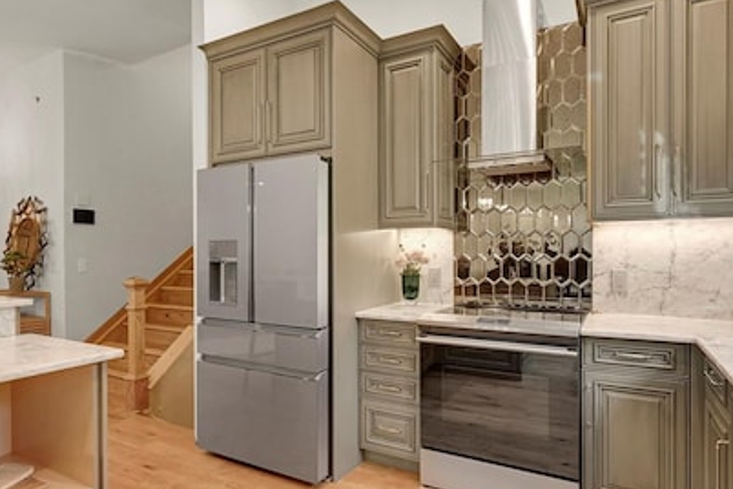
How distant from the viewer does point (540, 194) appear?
3.05m

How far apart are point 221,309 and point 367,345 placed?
91 centimetres

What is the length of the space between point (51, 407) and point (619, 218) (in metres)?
2.68

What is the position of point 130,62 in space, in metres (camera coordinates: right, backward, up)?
(-2.63, -5.44, 2.01)

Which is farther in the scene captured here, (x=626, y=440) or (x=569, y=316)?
(x=569, y=316)

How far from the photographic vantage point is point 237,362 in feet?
9.58

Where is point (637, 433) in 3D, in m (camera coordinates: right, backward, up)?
(1.20, -2.26, -0.84)

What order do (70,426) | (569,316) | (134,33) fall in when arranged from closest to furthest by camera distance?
(70,426) → (569,316) → (134,33)

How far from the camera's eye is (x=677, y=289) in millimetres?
2734

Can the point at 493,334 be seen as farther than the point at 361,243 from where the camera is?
No

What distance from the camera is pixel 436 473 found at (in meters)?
2.65

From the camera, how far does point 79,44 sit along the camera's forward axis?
4.84 m

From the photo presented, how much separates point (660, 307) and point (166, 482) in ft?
9.46

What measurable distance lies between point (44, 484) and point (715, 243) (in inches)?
127

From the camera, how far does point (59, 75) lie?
16.1 ft

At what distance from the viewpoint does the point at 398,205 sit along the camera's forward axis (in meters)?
3.15

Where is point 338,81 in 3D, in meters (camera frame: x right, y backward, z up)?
(-0.16, -2.79, 0.91)

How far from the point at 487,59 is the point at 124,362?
398 centimetres

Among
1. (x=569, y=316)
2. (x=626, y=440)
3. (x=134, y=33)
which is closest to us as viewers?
(x=626, y=440)

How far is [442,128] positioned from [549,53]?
75 centimetres

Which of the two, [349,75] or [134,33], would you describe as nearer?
[349,75]

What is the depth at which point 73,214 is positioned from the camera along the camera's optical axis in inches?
194

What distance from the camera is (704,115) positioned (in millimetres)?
2418
